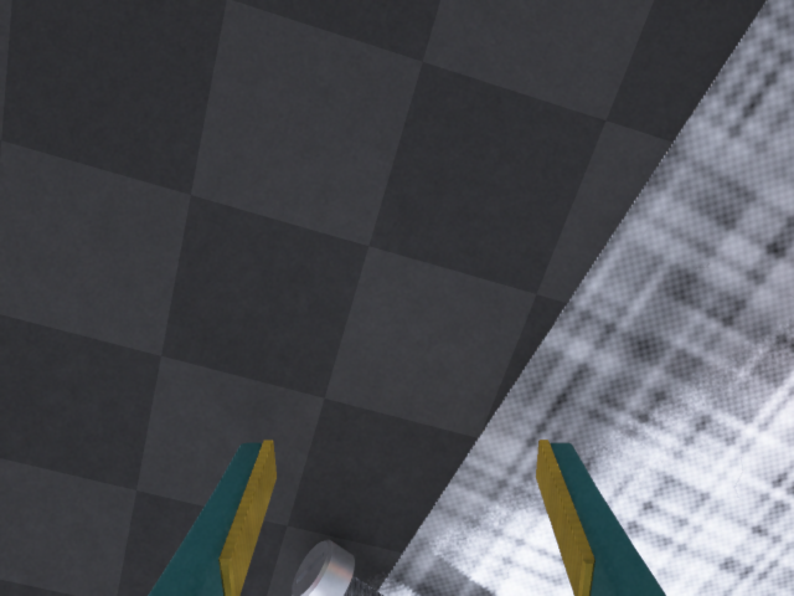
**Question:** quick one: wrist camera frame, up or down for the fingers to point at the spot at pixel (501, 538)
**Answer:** It has to go down to point at the spot at pixel (501, 538).

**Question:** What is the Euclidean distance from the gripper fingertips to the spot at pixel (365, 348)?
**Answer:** 2.5 centimeters away.

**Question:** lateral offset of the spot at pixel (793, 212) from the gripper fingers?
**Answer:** 7.8 centimeters to the right, more or less.

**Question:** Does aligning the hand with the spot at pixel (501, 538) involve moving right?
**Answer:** yes

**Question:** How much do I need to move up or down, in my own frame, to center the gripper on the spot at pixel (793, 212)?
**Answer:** 5.2 centimeters up in the tool frame.

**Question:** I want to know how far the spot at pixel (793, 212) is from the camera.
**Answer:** The spot at pixel (793, 212) sits about 12.2 centimeters away.

